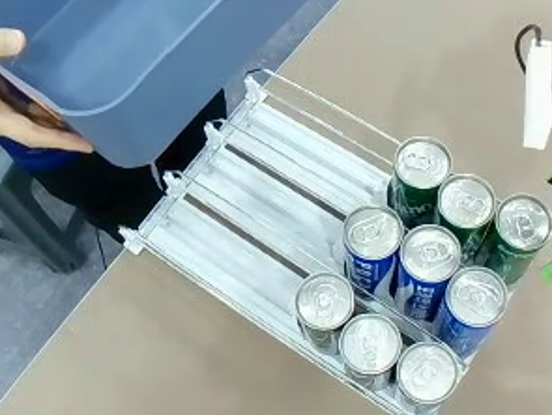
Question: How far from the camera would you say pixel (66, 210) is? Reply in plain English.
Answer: It's 173.1 cm away.

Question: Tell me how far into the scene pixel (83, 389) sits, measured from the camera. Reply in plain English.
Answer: I'd say 68.4 cm.

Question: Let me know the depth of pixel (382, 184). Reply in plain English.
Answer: Around 73.1 cm.

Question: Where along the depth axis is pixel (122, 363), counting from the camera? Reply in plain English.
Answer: 69.1 cm.

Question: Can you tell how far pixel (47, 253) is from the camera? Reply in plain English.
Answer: Depth: 162.0 cm.

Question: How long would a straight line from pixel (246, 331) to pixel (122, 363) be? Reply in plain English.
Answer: That's roughly 13.7 cm.

